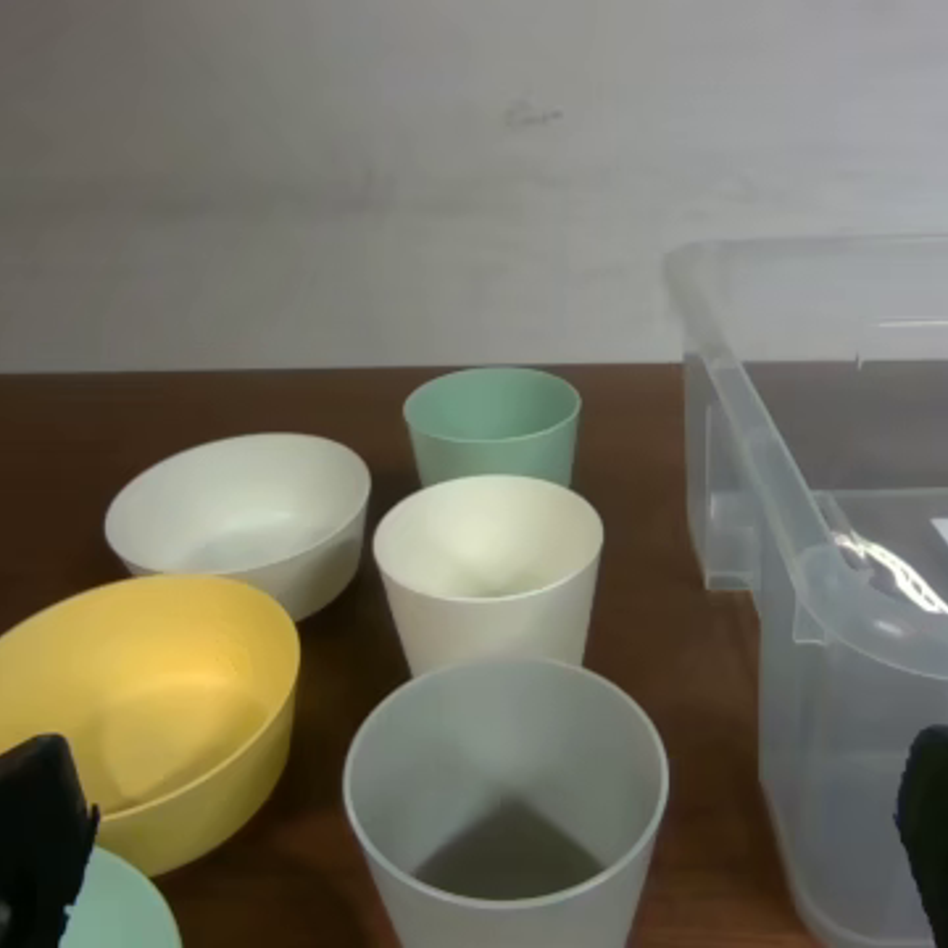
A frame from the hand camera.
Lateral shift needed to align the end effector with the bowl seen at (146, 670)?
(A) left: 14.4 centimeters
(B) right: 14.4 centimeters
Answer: A
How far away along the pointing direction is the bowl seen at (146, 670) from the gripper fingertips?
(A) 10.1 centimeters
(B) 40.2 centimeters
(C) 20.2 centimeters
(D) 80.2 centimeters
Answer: C
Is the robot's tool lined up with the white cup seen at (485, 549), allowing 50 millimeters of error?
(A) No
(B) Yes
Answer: A
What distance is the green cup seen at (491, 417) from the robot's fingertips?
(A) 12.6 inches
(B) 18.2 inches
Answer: A
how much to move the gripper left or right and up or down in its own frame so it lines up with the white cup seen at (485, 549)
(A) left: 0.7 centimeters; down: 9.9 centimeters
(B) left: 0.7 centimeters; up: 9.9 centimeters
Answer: A
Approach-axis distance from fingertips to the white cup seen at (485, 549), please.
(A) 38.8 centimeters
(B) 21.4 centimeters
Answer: B
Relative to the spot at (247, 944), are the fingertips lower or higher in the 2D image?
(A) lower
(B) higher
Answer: B
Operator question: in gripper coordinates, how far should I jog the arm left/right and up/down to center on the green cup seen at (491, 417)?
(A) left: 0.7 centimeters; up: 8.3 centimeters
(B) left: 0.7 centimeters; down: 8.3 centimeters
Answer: B
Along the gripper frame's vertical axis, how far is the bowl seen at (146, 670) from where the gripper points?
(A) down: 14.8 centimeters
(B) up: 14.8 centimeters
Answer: A
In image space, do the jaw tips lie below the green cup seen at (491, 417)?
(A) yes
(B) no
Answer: A
